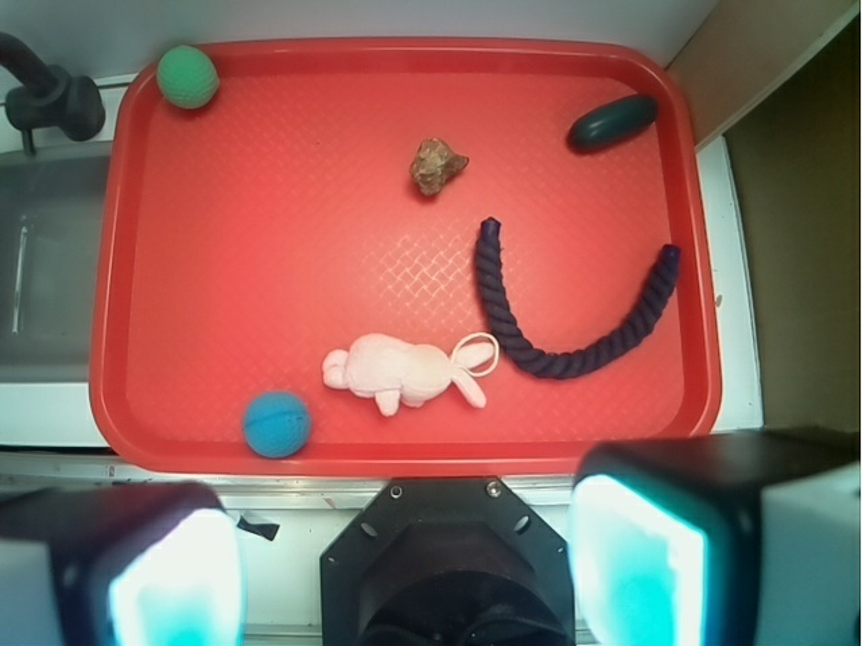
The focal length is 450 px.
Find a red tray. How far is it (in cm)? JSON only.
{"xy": [271, 242], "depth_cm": 29.8}
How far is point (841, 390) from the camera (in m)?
0.240
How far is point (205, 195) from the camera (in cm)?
30.0
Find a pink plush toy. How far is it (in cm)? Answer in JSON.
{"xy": [399, 373], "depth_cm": 26.3}
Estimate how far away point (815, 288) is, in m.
0.256
